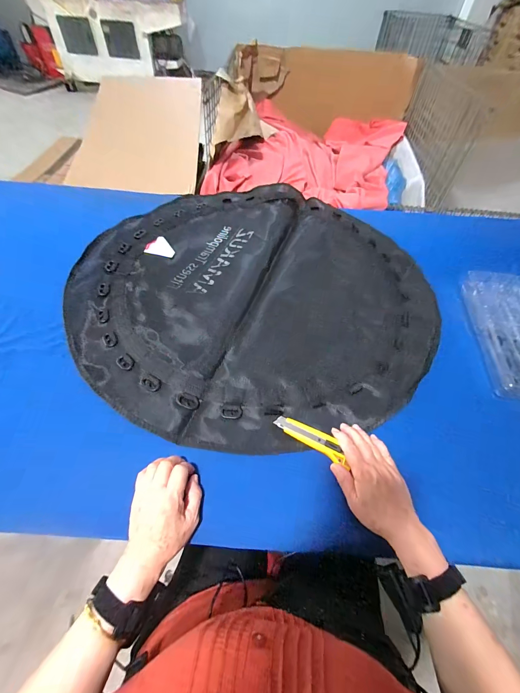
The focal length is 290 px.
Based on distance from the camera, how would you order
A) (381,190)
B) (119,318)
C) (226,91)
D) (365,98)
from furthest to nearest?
(365,98)
(381,190)
(226,91)
(119,318)

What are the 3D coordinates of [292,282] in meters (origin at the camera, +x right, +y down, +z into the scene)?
(0.086, -0.167, 0.757)

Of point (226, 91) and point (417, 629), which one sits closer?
point (417, 629)

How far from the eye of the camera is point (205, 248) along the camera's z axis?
84.2 cm

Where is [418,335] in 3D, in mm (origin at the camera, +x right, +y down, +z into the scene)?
(357, -24, 654)

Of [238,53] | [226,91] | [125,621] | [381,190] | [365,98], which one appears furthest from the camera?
[365,98]

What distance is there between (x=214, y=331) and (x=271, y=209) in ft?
1.757

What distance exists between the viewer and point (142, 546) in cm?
38.3

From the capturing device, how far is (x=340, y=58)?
6.268 ft

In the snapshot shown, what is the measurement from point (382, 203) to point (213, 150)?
3.019 feet

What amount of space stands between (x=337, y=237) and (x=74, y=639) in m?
1.003

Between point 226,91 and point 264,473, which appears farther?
point 226,91

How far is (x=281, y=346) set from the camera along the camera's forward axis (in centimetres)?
64.2

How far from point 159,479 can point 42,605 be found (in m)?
1.128

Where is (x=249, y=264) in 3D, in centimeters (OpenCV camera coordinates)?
(-2.9, -22.2, 78.6)

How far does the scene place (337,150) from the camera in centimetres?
183.5

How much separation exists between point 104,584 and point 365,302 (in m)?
0.720

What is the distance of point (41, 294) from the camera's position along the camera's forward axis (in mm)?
1422

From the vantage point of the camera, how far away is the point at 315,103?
2.087 m

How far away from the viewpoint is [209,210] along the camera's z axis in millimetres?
955

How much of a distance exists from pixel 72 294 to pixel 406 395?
0.765 m

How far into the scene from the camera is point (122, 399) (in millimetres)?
539

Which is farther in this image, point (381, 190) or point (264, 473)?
point (381, 190)
